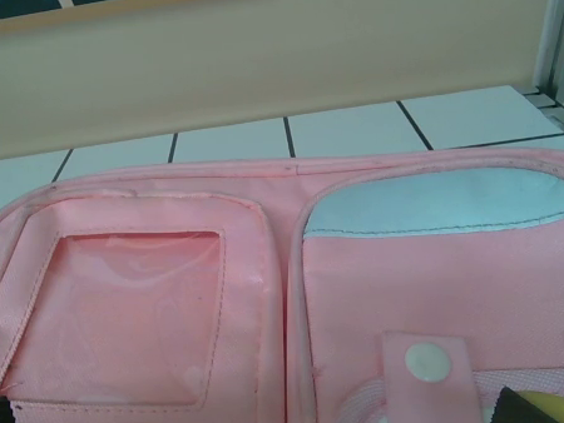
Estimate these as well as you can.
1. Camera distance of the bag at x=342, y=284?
18.2 cm
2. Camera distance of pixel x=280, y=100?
47.9 cm
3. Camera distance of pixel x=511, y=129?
38.6 cm
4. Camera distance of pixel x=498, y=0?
45.3 cm
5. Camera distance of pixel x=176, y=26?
43.9 cm
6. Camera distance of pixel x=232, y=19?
44.1 cm
